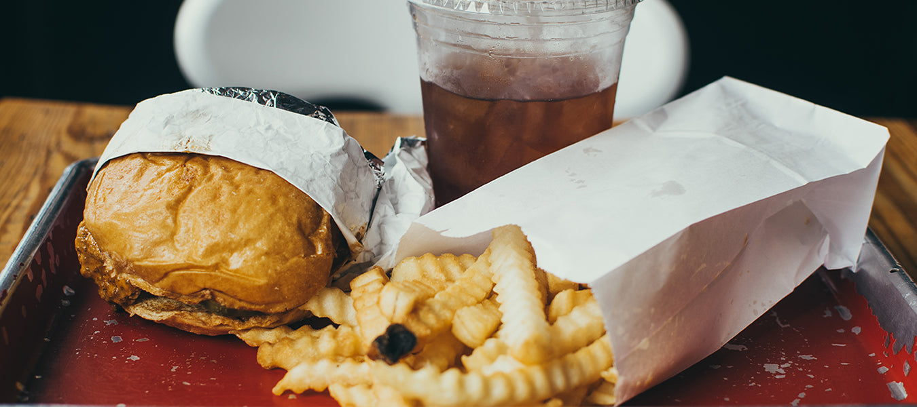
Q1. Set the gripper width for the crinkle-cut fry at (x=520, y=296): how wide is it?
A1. 1.5 cm

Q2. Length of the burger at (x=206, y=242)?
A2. 10.2 cm

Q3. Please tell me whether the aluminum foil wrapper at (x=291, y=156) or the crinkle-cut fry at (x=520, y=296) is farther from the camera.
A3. the aluminum foil wrapper

